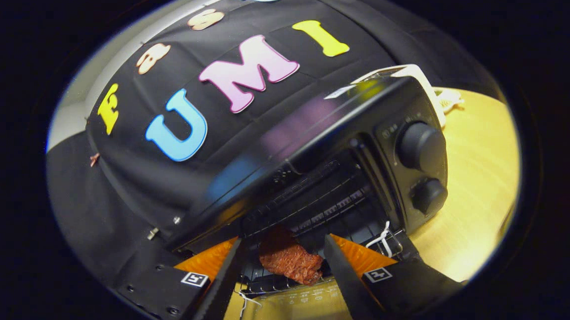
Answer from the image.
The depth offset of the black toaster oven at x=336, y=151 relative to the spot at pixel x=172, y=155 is -55.7 cm.
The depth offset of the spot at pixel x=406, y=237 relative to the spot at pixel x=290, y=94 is -50.6 cm.
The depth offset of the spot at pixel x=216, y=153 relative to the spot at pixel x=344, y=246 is 56.6 cm.
